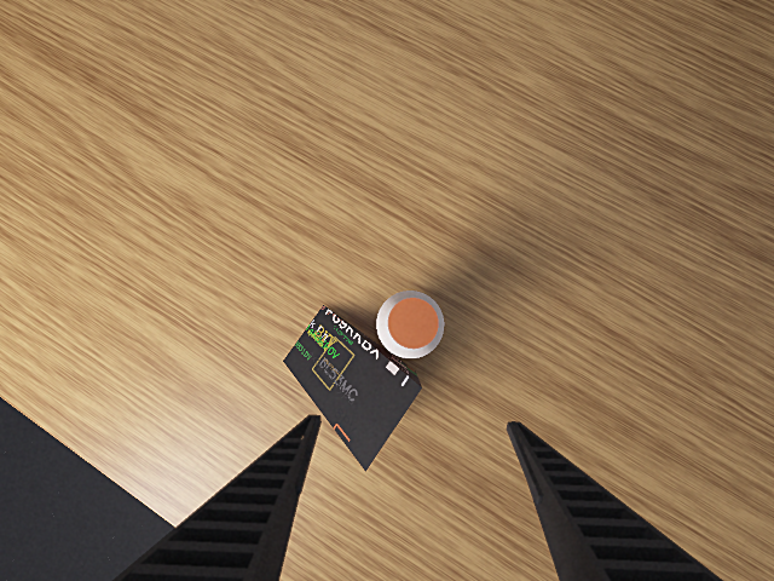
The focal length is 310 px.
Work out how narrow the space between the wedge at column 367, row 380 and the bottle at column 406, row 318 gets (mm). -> 9
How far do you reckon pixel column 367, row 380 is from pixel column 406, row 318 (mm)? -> 101
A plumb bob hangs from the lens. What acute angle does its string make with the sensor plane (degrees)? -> 83
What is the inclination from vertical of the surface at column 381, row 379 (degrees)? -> 53
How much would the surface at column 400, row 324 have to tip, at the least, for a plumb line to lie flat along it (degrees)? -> 90
